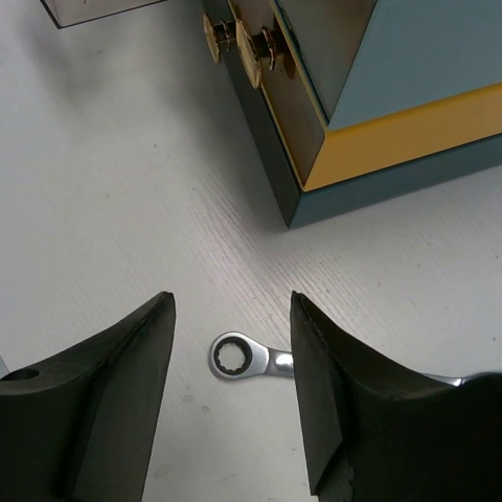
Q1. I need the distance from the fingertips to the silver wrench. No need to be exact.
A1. 7 inches

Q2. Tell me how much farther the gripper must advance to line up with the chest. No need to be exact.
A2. 3 inches

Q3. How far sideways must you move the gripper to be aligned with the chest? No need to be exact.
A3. right by 3 inches

